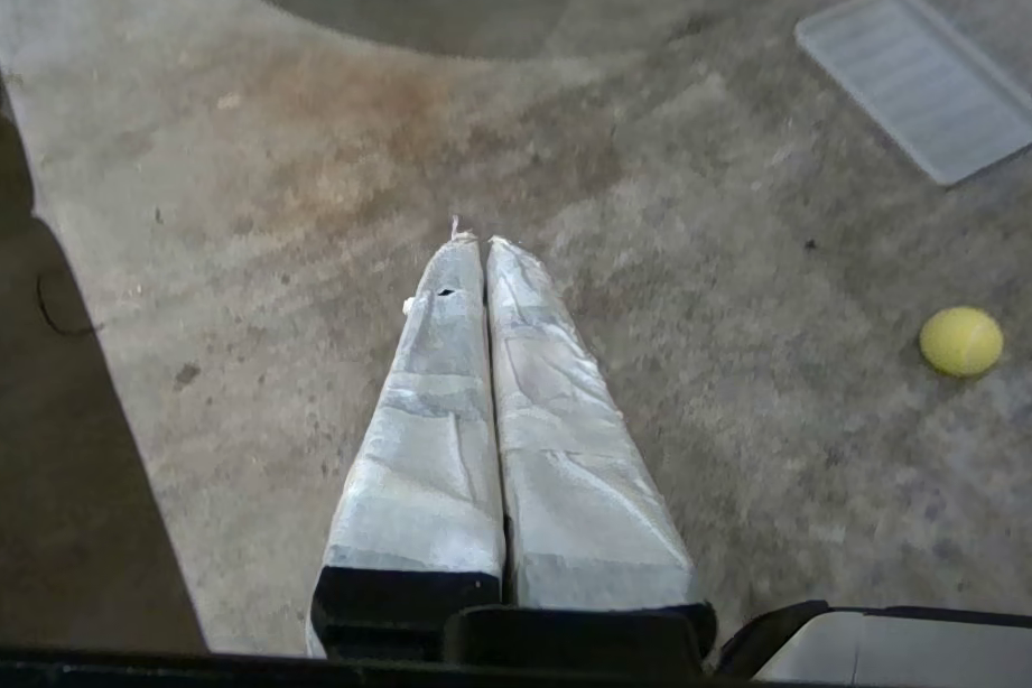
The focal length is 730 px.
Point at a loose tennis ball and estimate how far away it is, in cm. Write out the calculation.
Location: (959, 341)
Endpoints: (961, 306), (961, 379)
Size in the image = 379 − 306 = 73 px
Physical size ≈ 7.1 cm
Depth = focal length × physical size ÷ size in the image = 730 × 7.1 ÷ 73 = 71.0 cm
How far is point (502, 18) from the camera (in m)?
0.933
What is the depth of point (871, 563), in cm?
65.7
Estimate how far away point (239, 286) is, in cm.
77.2
